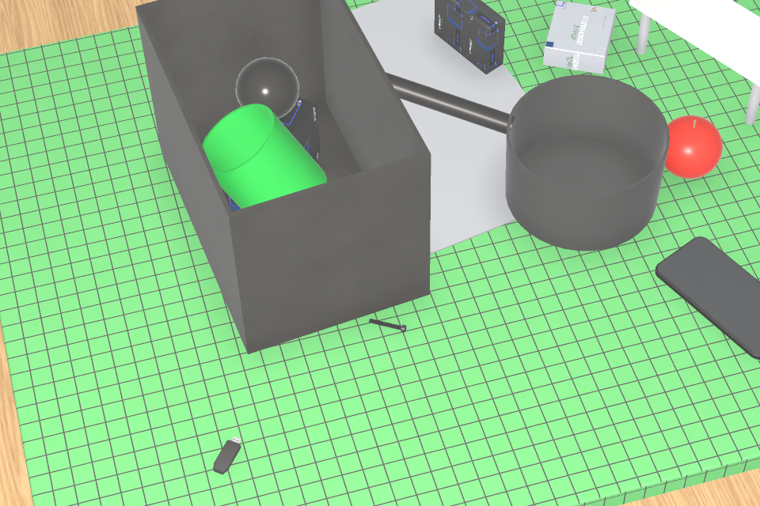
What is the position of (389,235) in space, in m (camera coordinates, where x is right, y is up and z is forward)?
(0.010, 0.017, 1.648)

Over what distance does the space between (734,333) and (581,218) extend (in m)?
0.194

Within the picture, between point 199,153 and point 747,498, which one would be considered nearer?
point 199,153

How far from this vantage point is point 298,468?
1625mm

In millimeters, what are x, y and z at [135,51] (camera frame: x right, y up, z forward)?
(-288, 237, 1982)

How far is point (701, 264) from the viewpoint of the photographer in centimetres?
176.0

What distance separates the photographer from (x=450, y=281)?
1763mm

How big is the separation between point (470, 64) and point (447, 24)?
53 millimetres

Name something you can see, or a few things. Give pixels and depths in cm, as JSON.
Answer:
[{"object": "plug", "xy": [226, 455], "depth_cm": 162.6}, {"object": "pot", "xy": [571, 154], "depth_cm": 186.2}]

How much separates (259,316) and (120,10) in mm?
1391

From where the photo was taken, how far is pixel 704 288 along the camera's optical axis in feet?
5.710

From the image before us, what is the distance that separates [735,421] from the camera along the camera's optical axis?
1.650 meters

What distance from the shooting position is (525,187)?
1.750 meters

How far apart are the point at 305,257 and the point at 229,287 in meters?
0.105

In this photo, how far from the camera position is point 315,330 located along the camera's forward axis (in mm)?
1720

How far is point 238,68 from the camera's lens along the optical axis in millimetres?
1825

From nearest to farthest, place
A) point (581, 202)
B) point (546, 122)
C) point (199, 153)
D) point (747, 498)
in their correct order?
point (199, 153) → point (581, 202) → point (546, 122) → point (747, 498)

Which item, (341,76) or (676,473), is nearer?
(676,473)
